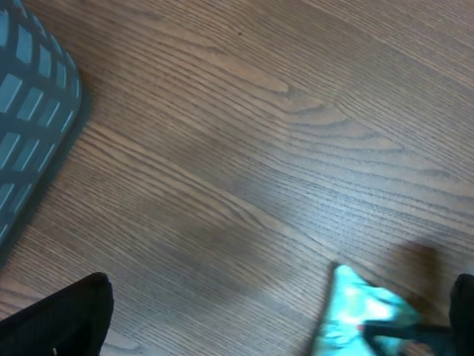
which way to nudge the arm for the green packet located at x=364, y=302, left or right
Confirmed: right.

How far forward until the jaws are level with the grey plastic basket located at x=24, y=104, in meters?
0.13m or so.

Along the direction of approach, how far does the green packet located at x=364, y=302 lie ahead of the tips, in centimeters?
15cm in the pointing direction.

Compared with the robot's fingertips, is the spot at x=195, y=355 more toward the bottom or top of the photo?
The spot at x=195, y=355 is nearer the bottom of the photo than the robot's fingertips.

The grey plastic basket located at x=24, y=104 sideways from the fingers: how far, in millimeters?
About 162mm left, I think.

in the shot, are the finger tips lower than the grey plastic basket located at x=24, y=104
Yes.

